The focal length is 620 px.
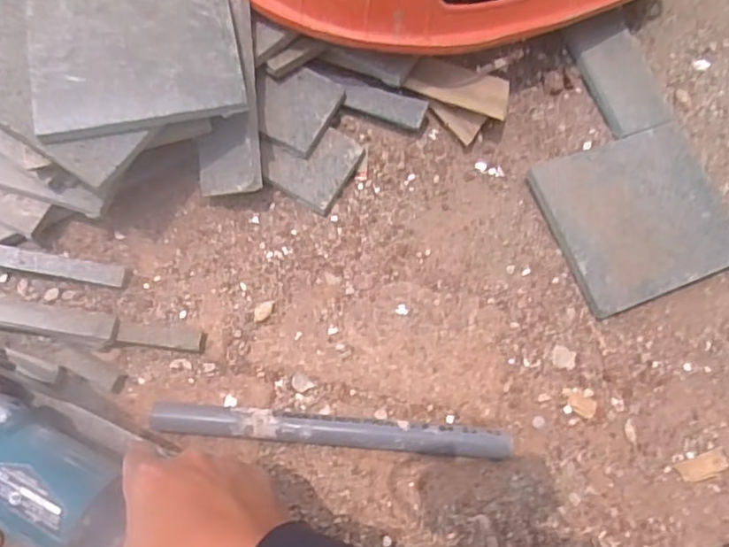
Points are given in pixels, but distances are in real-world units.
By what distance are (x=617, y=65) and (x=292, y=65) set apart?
0.293m

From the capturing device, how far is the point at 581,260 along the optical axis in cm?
50.9

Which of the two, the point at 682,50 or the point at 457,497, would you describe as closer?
the point at 457,497

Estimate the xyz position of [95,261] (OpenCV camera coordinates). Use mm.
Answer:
(-222, -10, 512)

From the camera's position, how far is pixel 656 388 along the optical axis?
0.506 m

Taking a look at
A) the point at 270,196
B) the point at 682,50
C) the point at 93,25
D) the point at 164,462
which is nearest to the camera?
the point at 164,462

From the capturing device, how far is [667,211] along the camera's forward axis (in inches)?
20.77

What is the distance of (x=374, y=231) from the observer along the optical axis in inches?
20.76

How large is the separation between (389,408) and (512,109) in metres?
0.292

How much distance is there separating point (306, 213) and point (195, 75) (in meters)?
0.140

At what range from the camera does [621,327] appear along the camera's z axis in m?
0.515

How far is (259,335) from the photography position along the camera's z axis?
0.503m

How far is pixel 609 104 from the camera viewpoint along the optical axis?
21.75 inches

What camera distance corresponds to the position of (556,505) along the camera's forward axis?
47.2cm

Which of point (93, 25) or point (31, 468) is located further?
point (93, 25)

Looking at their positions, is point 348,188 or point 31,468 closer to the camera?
point 31,468

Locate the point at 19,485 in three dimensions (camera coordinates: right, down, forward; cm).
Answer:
(-18.9, 11.6, 33.8)

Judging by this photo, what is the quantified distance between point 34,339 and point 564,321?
43.3cm

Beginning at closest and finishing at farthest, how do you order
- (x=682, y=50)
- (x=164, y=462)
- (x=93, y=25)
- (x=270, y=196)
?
(x=164, y=462) → (x=93, y=25) → (x=270, y=196) → (x=682, y=50)

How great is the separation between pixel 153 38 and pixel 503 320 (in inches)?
13.73

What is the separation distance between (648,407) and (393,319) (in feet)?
0.713

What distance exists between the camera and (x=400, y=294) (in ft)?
1.692

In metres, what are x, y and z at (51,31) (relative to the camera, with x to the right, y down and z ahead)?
(-0.231, -0.179, 0.458)
